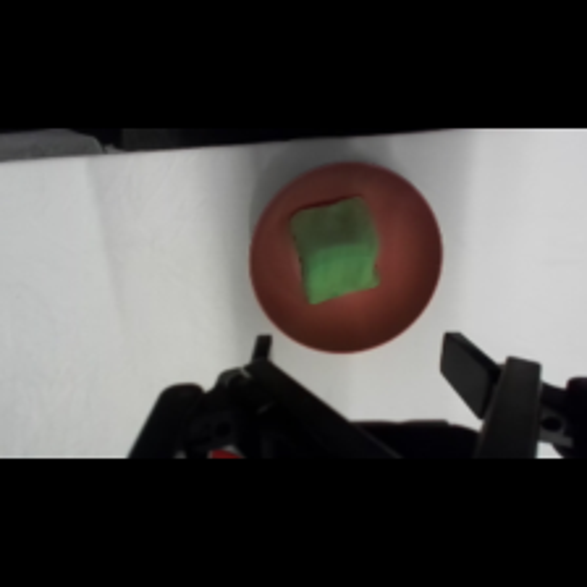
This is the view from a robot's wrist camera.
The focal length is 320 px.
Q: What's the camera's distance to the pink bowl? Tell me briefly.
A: About 307 millimetres from the camera.
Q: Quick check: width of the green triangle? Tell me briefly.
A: roughly 75 millimetres
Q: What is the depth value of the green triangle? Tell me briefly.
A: Approximately 293 millimetres.
